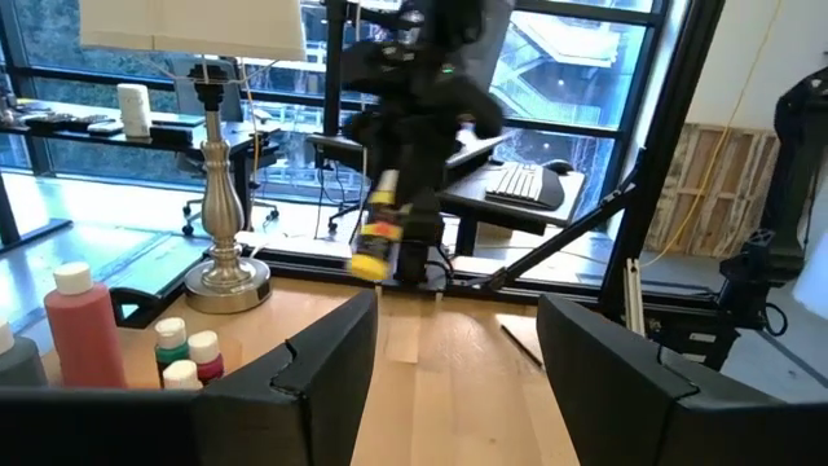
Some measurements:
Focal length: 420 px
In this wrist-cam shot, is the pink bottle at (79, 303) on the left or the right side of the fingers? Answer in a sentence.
The side of the gripper that the pink bottle at (79, 303) is on is the left.
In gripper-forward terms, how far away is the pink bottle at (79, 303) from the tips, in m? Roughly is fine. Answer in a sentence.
Along where the gripper points, the separation between its tips and the pink bottle at (79, 303) is 0.25 metres.
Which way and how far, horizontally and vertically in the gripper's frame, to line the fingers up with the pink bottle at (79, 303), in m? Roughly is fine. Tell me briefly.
Move 0.33 metres left and 0.14 metres down.
